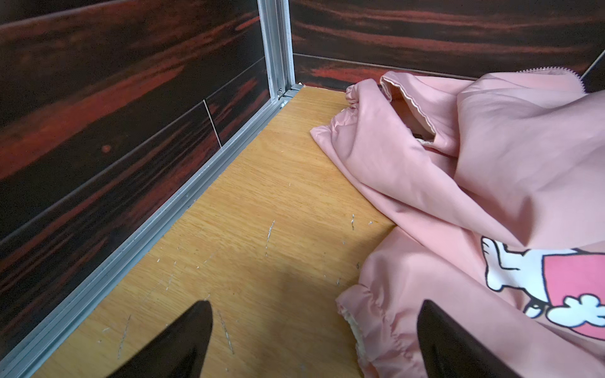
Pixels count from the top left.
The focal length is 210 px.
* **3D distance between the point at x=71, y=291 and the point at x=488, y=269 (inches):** 15.3
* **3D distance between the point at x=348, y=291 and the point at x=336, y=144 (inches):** 6.3
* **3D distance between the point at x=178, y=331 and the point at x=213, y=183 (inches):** 8.2
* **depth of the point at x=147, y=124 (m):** 0.249
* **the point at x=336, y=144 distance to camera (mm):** 261
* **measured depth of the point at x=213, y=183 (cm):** 25.9
